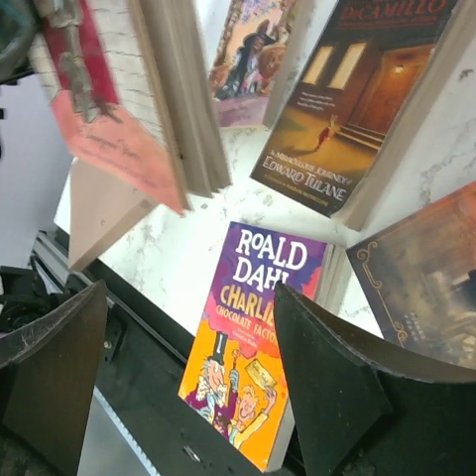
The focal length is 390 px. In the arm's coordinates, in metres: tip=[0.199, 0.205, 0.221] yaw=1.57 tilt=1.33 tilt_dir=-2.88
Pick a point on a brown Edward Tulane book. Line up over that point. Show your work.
Brown Edward Tulane book: at (345, 109)
Spot straight below the gripper: (385, 329)
Offset right in the image ≈ 0.002 m
Offset up in the image ≈ 0.182 m
Image right, in the arm's axes = (cos(yaw), sin(yaw)) = (cos(1.57), sin(1.57)) = (0.001, 1.000)
Image up, in the arm's axes = (-sin(yaw), cos(yaw)) = (-1.000, 0.001)
Move = offset right * image right + offset up * image up = 0.002 * (0.001, 1.000) + 0.182 * (-1.000, 0.001) = (-0.182, 0.002) m
Target = tip + move = (0.199, 0.205) + (-0.182, 0.002) = (0.017, 0.207) m
Length of the move = sqrt((-0.182)^2 + 0.002^2) = 0.182 m
Lined up before moving (within 0.02 m)? 0.182 >= 0.02, so no
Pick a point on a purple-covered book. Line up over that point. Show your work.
Purple-covered book: at (248, 50)
Spot straight below the gripper: (385, 329)
Offset right in the image ≈ -0.096 m
Offset up in the image ≈ 0.325 m
Image right, in the arm's axes = (cos(yaw), sin(yaw)) = (cos(1.57), sin(1.57)) = (0.001, 1.000)
Image up, in the arm's axes = (-sin(yaw), cos(yaw)) = (-1.000, 0.001)
Move = offset right * image right + offset up * image up = -0.096 * (0.001, 1.000) + 0.325 * (-1.000, 0.001) = (-0.325, -0.096) m
Target = tip + move = (0.199, 0.205) + (-0.325, -0.096) = (-0.126, 0.109) m
Length of the move = sqrt((-0.325)^2 + (-0.096)^2) = 0.339 m
Lined up before moving (within 0.02 m)? 0.339 >= 0.02, so no
